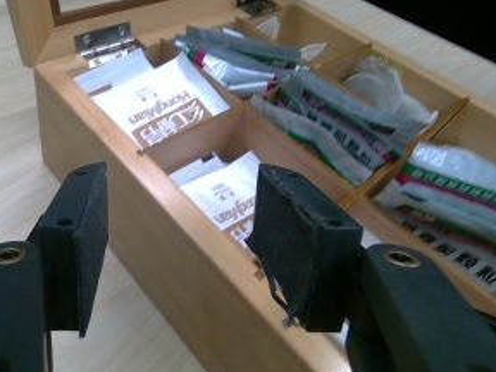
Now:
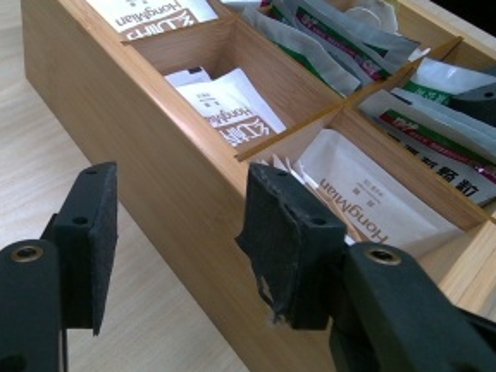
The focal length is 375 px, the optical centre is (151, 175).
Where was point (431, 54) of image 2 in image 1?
[440, 117]
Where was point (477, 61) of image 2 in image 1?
[487, 121]
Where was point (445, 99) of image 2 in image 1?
[457, 186]
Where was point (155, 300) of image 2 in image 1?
out of view
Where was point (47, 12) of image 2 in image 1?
[63, 116]
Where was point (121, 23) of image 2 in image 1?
[134, 121]
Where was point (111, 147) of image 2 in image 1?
[131, 242]
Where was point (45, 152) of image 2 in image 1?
hidden
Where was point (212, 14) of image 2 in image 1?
[221, 102]
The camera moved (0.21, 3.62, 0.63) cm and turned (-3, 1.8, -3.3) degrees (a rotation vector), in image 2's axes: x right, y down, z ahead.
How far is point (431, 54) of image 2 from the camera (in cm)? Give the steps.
Same point in image 1: (440, 117)
Lens distortion: small
With the camera's turn undone = (440, 117) rotated by (3, -1.8, 3.3) degrees = (427, 115)
Disparity in y = 115 - 54 = 61 px
Pixels from centre = 115 - 175 = -60 px
Depth = (focal length * move down - pixels from centre * move ahead) / disparity = (375 * 3.62 - (-60) * 0.63) / 61 = (1357.5 - (-37.8)) / 61 = 1395.3 / 61 = 22.9 cm
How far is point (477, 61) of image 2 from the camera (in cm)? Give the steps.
Same point in image 1: (487, 121)
Lens distortion: small
With the camera's turn undone = (487, 121) rotated by (3, -1.8, 3.3) degrees = (472, 121)
Disparity in y = 121 - 61 = 60 px
Pixels from centre = 121 - 175 = -54 px
Depth = (focal length * move down - pixels from centre * move ahead) / disparity = (375 * 3.62 - (-54) * 0.63) / 60 = (1357.5 - (-34.02)) / 60 = 1391.52 / 60 = 23.2 cm
